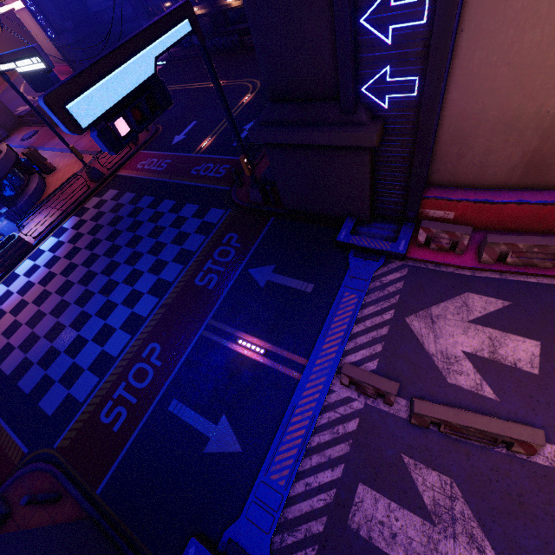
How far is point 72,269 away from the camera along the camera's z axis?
1480cm

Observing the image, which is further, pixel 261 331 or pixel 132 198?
pixel 132 198

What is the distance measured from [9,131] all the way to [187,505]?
4529 cm

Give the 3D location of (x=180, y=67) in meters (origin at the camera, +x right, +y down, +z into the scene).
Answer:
(-10.51, -22.85, 30.16)

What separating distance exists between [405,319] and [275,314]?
4.32m

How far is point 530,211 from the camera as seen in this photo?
8.52 meters

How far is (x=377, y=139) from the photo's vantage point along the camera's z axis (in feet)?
25.7

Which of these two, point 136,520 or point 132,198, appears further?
point 132,198

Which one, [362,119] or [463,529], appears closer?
[463,529]

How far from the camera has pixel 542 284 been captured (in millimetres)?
8258

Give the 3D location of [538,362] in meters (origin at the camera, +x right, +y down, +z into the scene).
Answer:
(6.80, 2.21, 7.24)

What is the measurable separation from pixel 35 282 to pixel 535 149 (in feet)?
71.5

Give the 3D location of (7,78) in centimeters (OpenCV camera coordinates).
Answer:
(-1423, -1048, 1462)

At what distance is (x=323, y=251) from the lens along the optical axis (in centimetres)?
1108

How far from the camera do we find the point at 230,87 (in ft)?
76.4

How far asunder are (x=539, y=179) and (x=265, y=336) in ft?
31.8

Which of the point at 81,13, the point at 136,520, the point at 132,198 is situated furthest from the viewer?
the point at 81,13

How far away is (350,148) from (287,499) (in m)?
10.0

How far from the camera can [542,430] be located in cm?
588

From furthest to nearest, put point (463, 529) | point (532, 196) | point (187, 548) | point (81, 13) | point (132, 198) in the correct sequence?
1. point (81, 13)
2. point (132, 198)
3. point (532, 196)
4. point (187, 548)
5. point (463, 529)

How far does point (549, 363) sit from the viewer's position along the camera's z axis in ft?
23.5

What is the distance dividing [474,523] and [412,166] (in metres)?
9.01

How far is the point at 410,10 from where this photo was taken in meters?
5.91
